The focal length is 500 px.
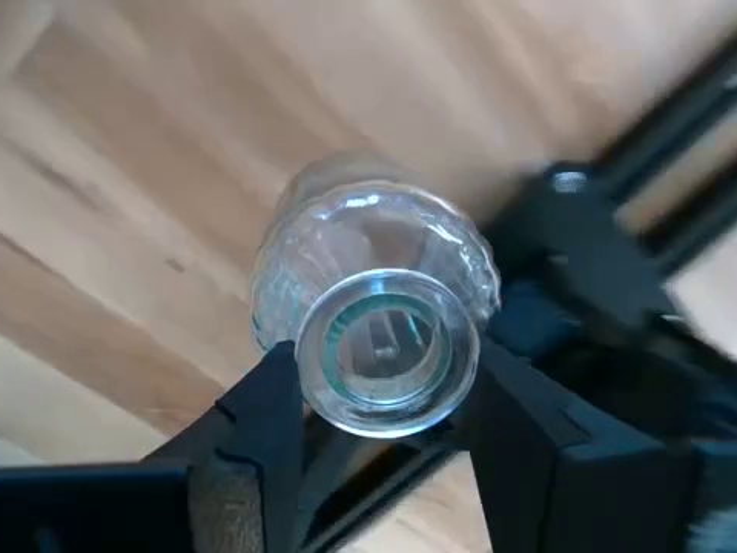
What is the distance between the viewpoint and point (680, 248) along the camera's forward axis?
256mm

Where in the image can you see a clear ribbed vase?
(372, 300)

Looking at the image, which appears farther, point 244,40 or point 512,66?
point 512,66

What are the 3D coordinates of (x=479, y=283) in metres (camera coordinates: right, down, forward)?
(0.024, 0.002, 0.111)

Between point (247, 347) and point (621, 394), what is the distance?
16.7cm

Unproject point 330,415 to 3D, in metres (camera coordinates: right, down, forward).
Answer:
(-0.008, 0.027, 0.099)

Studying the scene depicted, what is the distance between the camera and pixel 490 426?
85mm

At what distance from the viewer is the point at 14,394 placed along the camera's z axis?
0.230 m

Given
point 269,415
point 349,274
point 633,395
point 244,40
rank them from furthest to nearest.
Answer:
point 244,40 → point 633,395 → point 349,274 → point 269,415

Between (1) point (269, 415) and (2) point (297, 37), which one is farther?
(2) point (297, 37)

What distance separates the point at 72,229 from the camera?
0.673 ft

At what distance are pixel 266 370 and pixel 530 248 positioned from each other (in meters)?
0.170

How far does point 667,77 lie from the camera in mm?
237

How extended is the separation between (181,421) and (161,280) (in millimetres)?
82

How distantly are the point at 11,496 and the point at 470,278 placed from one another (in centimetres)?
9.0

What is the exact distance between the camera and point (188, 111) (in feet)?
0.641

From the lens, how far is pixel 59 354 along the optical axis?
226 mm

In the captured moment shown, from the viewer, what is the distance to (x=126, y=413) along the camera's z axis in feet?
0.811
